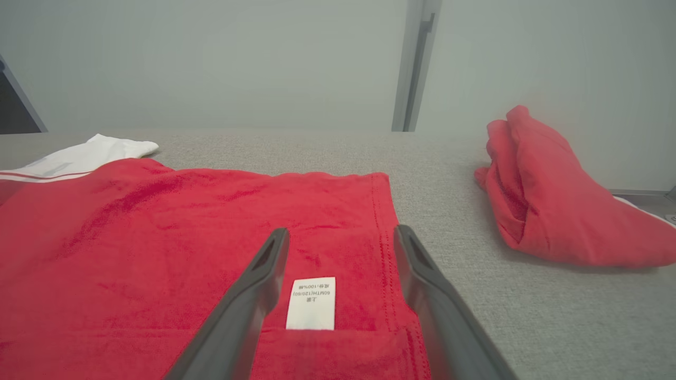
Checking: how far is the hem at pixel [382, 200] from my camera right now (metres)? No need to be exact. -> 0.23
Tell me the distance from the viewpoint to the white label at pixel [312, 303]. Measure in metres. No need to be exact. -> 0.15
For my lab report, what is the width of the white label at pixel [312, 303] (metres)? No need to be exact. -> 0.03
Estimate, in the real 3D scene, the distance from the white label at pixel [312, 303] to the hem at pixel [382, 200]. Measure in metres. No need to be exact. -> 0.11
